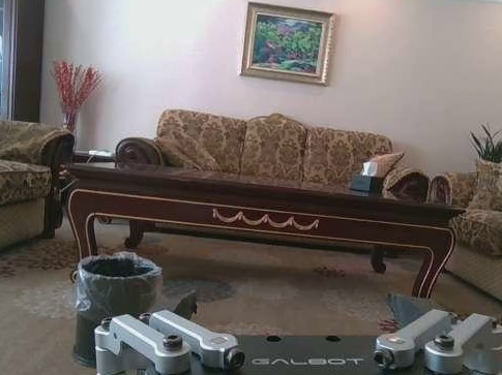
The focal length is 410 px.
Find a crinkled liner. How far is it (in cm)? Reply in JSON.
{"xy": [120, 282], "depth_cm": 108.3}
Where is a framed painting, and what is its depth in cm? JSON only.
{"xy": [289, 41], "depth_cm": 365.3}
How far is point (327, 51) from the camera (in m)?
3.662
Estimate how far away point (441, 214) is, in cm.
174.6
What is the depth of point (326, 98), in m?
3.736
